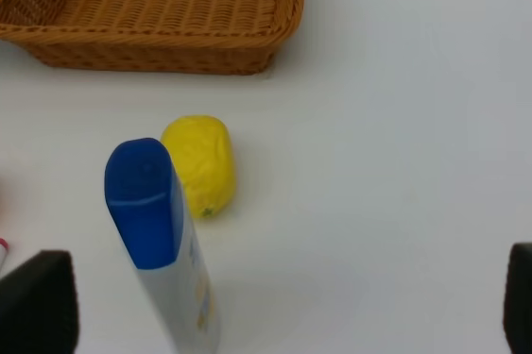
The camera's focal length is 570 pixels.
<question>Judging sizes from this photo as if everything were the same distance away, would you overestimate or underestimate the size of the lemon at (200, 164) relative to the blue-capped bottle at (162, 242)?</question>
<answer>underestimate</answer>
<question>If the image were rotated a full 360 degrees, which side would the blue-capped bottle at (162, 242) be on, left or right?</question>
<answer>left</answer>
<question>Which side of the photo, top or bottom, should a crop start from so that the blue-capped bottle at (162, 242) disappears before the lemon at (200, 164)?</question>
<answer>bottom</answer>
<question>Taking image rows numbered from the bottom, is the row of the lemon at (200, 164) minus the row of the blue-capped bottle at (162, 242) negative or positive?</question>
<answer>positive</answer>
<question>If the camera focused exactly on the blue-capped bottle at (162, 242), would the lemon at (200, 164) be blurred because it lies behind the focus or in front of the focus?</question>
<answer>behind the focus</answer>
<question>Which half of the photo, right or left, would you crop off to keep the blue-capped bottle at (162, 242)?</question>
<answer>right</answer>
